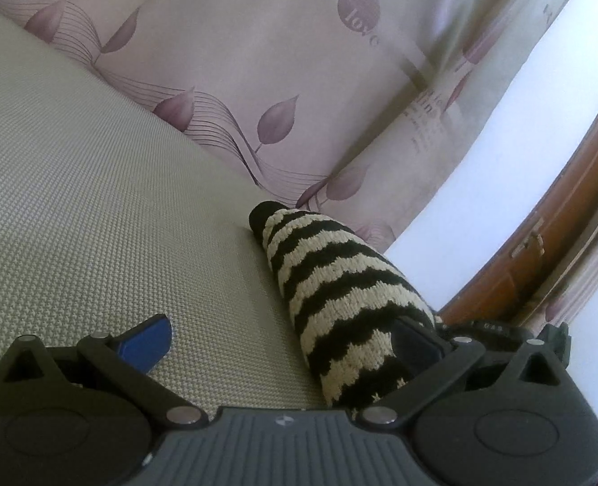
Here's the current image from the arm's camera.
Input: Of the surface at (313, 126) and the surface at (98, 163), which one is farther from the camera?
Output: the surface at (313, 126)
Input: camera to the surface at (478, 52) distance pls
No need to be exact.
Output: 46 cm
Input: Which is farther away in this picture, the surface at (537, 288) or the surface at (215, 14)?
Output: the surface at (537, 288)
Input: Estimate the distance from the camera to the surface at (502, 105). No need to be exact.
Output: 63 cm
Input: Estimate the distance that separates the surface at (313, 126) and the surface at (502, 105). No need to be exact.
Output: 49 cm
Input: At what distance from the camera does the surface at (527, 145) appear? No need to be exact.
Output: 73 cm
